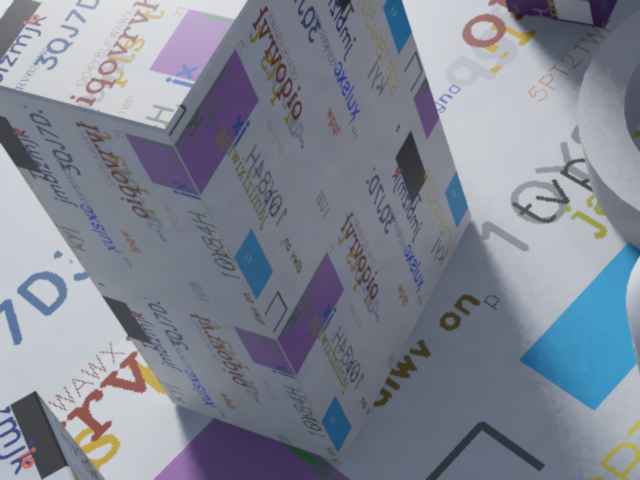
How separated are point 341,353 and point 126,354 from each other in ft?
0.319

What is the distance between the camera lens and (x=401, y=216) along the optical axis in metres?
0.511

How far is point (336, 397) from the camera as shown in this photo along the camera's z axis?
503mm

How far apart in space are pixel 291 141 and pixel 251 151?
0.020 metres

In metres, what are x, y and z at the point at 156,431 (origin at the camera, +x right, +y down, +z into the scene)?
(-0.053, 0.062, 0.544)

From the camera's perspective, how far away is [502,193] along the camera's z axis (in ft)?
1.846

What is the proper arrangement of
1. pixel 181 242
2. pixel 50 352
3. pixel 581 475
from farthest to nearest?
pixel 50 352 > pixel 581 475 > pixel 181 242

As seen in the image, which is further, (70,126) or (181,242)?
(181,242)

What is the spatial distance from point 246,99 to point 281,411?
4.92 inches

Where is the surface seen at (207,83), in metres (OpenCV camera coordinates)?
(-0.027, -0.037, 0.398)

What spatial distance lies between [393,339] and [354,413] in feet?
0.091

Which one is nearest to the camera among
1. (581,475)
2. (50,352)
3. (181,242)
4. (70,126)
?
(70,126)

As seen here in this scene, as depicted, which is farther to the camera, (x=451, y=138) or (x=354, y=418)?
(x=451, y=138)

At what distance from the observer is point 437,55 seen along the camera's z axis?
605 mm

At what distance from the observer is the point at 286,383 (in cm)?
48.5

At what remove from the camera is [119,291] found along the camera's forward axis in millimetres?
487

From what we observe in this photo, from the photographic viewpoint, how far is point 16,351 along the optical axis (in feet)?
1.895

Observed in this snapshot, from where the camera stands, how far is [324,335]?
486 mm

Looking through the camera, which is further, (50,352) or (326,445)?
(50,352)

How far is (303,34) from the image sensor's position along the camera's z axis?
432 mm

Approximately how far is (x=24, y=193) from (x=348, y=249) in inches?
7.03

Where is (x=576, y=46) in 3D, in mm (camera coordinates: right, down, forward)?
(90, -68, 591)

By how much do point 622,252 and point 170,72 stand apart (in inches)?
7.72
